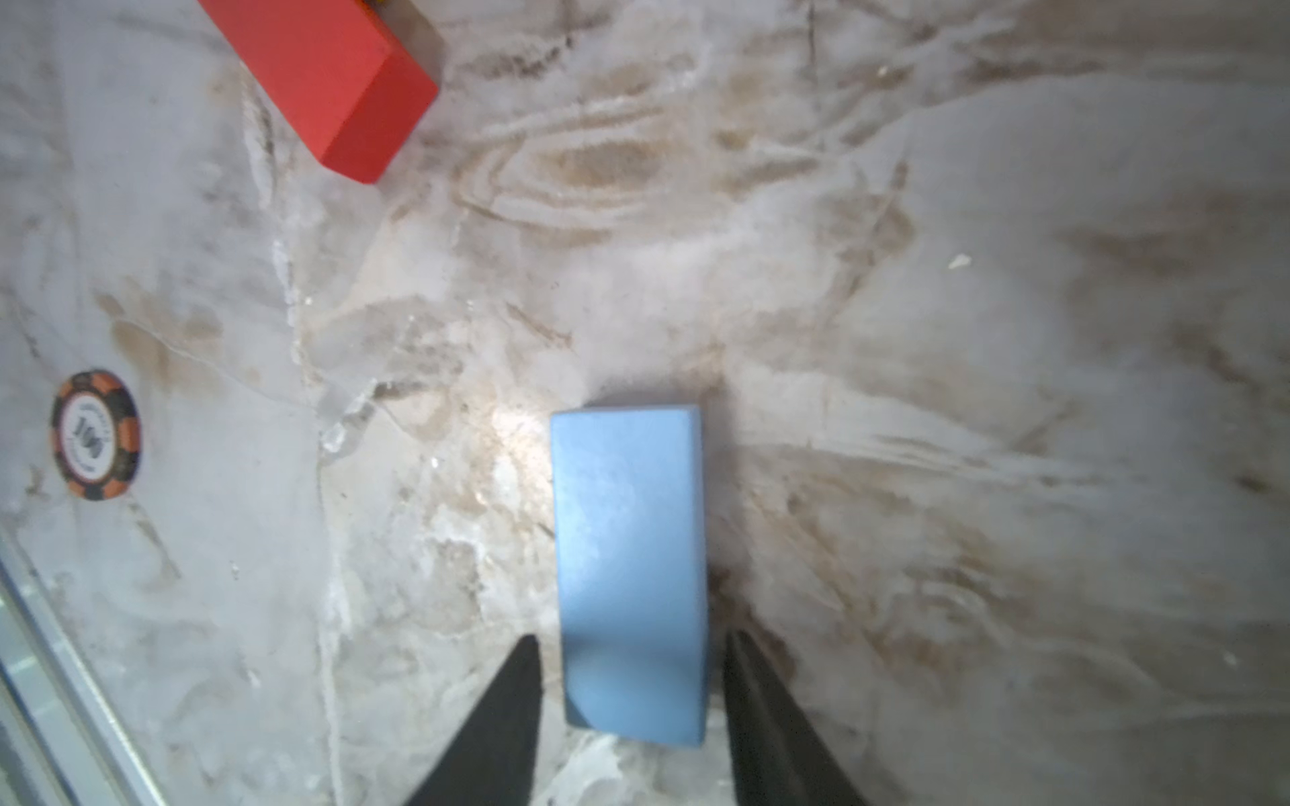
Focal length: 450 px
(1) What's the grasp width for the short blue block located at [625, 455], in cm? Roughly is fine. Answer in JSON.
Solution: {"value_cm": 3}
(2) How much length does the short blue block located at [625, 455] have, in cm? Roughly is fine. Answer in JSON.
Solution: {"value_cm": 6}
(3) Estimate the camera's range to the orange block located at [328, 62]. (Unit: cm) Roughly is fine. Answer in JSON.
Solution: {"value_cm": 10}
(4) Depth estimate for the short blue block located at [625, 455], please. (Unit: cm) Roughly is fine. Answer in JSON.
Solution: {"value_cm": 8}
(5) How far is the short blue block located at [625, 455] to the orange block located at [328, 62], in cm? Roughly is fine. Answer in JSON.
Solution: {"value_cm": 10}
